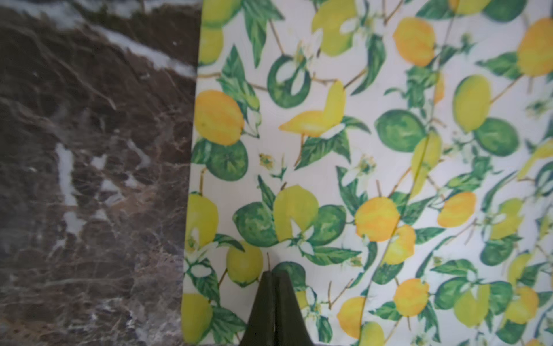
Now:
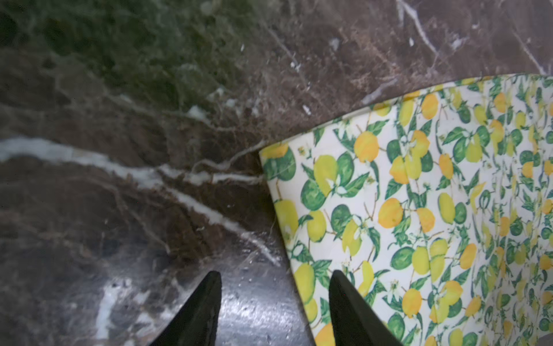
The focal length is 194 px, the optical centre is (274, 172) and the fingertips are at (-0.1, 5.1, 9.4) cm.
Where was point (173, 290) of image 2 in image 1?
[133, 153]
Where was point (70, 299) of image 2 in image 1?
[27, 163]
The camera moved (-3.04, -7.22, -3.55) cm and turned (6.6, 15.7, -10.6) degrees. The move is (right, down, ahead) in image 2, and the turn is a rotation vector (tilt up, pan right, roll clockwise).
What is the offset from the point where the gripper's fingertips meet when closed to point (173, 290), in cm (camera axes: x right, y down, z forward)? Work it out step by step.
Same point in image 1: (133, 153)
Lens distortion: small
Corrected for the turn = (133, 153) rotated by (-6.6, -15.7, 10.6) degrees = (38, 135)
Shift in y = 135 - 290 = -155 px
Pixels from centre = 135 - 172 = -37 px
Depth = (focal length * move down - pixels from centre * move ahead) / shift = (194 * (-7.22) - (-37) * (-3.55)) / (-155) = (-1400.68 - 131.35) / (-155) = -1532.03 / (-155) = 9.9 cm
Right of the camera ~ -5.1 cm
Down from the camera ~ 5.6 cm
Offset = (right, down, depth) - fingertips = (-5.1, 5.6, 9.9) - (-0.1, 5.1, 9.4) = (-5.0, 0.5, 0.5) cm
Would closing now pinch that exact spot? no
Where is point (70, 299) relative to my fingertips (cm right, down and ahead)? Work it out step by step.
Same point in image 1: (27, 163)
Lens distortion: small
Corrected for the turn = (27, 163) rotated by (-6.6, -15.7, 10.6) degrees = (-177, 108)
Shift in x = -177 - 70 = -247 px
Pixels from centre = -177 - 274 = -451 px
Depth = (focal length * move right - pixels from centre * move ahead) / shift = (194 * (-3.04) - (-451) * (-3.55)) / (-247) = (-589.76 - 1601.05) / (-247) = -2190.81 / (-247) = 8.9 cm
Right of the camera ~ -9.4 cm
Down from the camera ~ 5.4 cm
Offset = (right, down, depth) - fingertips = (-9.4, 5.4, 8.9) - (-0.1, 5.1, 9.4) = (-9.3, 0.3, -0.5) cm
Would closing now pinch that exact spot? no
